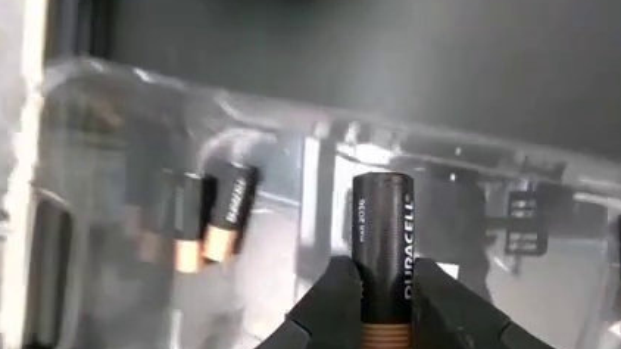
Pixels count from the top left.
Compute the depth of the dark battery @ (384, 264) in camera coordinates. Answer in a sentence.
The image puts the dark battery @ (384, 264) at a depth of 0.102 meters.
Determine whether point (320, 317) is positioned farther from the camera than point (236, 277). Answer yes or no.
No
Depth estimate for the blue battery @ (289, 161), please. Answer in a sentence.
I'd need a view that shows the blue battery, and this one doesn't.
